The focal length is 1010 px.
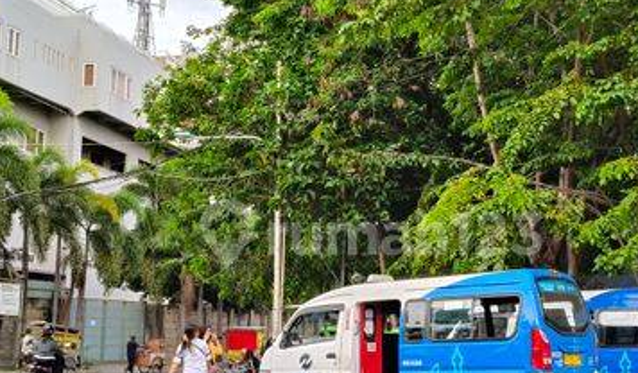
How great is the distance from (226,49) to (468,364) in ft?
49.4

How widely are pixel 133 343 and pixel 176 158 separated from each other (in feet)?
60.4

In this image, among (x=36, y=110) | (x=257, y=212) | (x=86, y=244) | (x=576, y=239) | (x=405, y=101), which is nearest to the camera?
(x=576, y=239)

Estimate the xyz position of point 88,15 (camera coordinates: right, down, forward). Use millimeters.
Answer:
(-12562, -9333, 56345)

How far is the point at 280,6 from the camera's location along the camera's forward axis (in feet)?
71.3

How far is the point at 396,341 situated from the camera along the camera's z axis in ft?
48.3

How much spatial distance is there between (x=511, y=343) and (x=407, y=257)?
661 centimetres

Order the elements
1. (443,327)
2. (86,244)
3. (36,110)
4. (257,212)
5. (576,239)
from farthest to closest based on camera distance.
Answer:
(36,110)
(86,244)
(257,212)
(576,239)
(443,327)

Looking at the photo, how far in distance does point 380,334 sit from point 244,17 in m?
12.2

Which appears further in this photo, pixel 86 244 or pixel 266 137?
pixel 86 244

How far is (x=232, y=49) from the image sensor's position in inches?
1007

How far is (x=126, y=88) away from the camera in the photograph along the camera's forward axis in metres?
58.6

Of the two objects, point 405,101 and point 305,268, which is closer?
point 405,101

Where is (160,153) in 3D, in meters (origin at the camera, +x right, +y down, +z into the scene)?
(-4.70, -0.97, 30.28)

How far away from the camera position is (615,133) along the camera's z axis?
56.5ft

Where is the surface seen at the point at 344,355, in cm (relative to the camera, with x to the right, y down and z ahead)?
(37, 240, 1420)

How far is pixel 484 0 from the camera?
52.0 ft

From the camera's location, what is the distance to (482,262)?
640 inches

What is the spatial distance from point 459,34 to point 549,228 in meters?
3.92

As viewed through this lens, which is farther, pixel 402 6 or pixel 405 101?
pixel 405 101

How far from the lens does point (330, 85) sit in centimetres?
1920

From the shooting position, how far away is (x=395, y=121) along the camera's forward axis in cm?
2033

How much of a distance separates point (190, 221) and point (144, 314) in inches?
1031
